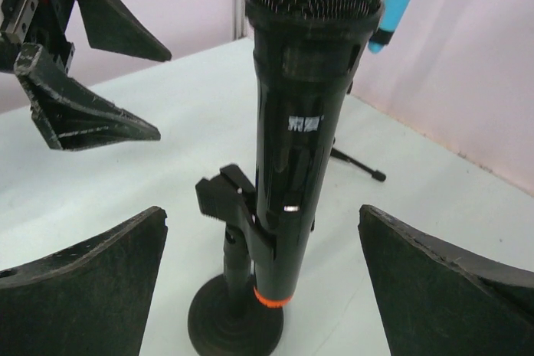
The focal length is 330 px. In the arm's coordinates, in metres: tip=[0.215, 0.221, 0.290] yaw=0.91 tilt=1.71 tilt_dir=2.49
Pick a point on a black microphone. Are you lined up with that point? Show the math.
Black microphone: pixel (313, 24)
Going straight down, the gripper lands: below the image
Offset right in the image ≈ 0.012 m
Offset up in the image ≈ 0.008 m
Image right, in the arm's axes = (cos(yaw), sin(yaw)) = (cos(0.91), sin(0.91)) = (0.614, 0.790)
Image up, in the arm's axes = (-sin(yaw), cos(yaw)) = (-0.790, 0.614)
Move = offset right × image right + offset up × image up = 0.012 × (0.614, 0.790) + 0.008 × (-0.790, 0.614) = (0.001, 0.014) m
Target = tip + move = (0.215, 0.221) + (0.001, 0.014) = (0.216, 0.235) m
Distance to move = √(0.001² + 0.014²) = 0.014 m
Lined up (within 0.02 m)? 0.014 < 0.02, so yes
